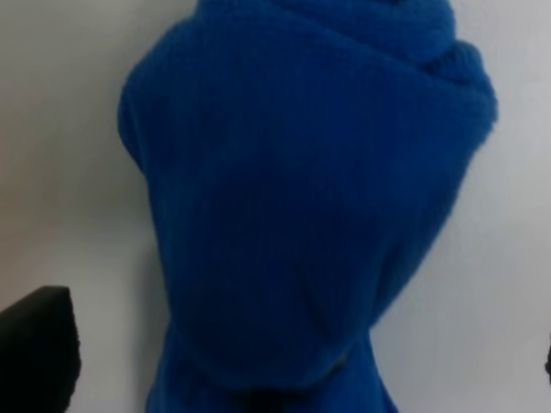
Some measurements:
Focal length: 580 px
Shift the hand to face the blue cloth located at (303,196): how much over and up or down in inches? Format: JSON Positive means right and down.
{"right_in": -0.1, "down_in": -1.3}
